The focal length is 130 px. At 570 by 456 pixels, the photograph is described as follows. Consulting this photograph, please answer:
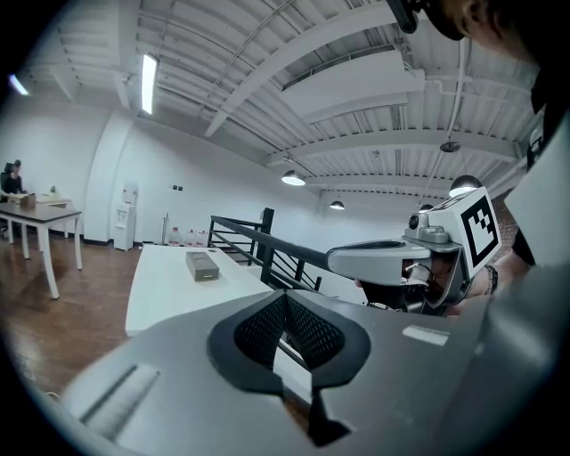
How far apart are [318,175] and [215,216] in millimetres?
3814

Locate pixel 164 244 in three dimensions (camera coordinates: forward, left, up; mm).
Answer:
(2233, 2516, -394)

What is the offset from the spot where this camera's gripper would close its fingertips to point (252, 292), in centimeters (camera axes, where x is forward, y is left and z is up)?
(44.7, 15.4, -24.7)

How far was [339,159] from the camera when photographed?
10.276 feet

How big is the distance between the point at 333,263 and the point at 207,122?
3600mm

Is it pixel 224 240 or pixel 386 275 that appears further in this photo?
pixel 224 240

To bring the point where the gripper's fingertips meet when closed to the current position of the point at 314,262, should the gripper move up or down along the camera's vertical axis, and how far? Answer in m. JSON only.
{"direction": "down", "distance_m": 0.133}

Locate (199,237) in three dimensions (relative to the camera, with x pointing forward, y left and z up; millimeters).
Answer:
(2699, 1897, -262)

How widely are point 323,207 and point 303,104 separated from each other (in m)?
5.04

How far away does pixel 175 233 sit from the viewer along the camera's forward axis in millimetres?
2341

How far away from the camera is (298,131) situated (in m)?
2.37

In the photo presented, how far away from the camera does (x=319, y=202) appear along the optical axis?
6212 millimetres

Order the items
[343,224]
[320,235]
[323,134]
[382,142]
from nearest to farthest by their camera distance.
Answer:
[382,142], [323,134], [343,224], [320,235]

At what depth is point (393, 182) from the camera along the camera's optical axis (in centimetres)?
299.8

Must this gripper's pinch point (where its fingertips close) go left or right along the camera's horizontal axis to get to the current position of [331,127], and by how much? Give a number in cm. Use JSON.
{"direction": "right", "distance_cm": 83.4}

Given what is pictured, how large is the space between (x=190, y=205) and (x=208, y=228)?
2.222 feet

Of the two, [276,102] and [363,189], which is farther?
[363,189]

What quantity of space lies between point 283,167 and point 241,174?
1.53 metres

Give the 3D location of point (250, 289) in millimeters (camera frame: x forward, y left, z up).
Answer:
(575, 159, -297)

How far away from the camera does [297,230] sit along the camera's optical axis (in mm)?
5267

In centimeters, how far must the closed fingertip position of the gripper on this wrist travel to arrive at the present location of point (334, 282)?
536.7

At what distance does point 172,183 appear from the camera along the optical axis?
2188mm

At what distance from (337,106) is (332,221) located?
192.90 inches

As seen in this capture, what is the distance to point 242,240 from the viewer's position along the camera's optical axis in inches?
132.79

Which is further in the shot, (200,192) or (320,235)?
(320,235)

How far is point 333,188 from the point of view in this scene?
5616mm

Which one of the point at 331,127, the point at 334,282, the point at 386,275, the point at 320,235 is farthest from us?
the point at 320,235
